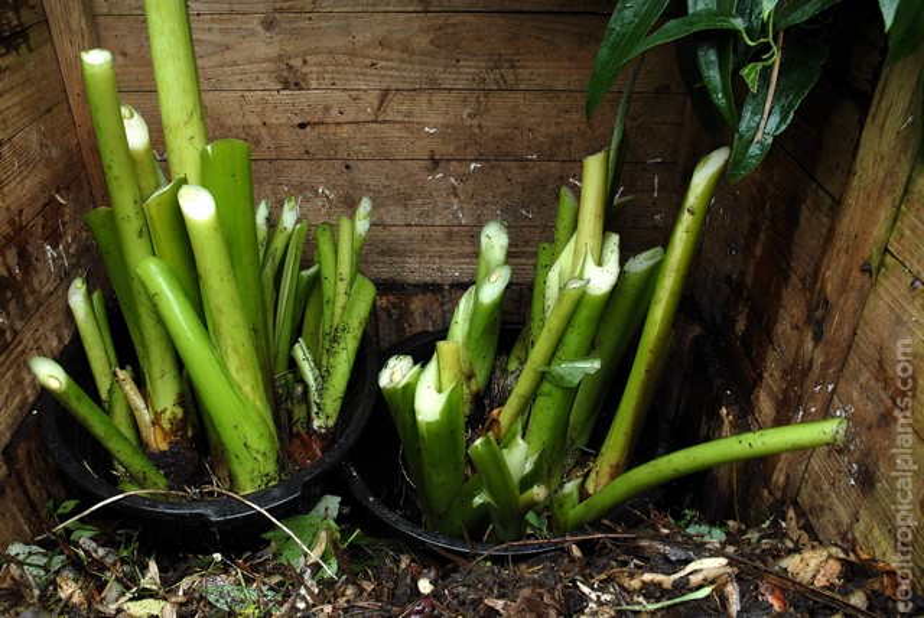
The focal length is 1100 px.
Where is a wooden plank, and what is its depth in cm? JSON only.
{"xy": [387, 52], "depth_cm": 151.8}
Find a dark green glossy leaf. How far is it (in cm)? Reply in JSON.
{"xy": [780, 106], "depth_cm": 113.4}
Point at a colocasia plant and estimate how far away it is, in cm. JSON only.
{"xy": [560, 376], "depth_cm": 128.4}
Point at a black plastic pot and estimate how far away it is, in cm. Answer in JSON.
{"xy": [202, 513], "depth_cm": 125.2}
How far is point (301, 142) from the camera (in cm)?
158.9
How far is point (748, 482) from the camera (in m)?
1.369
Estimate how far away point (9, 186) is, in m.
1.355
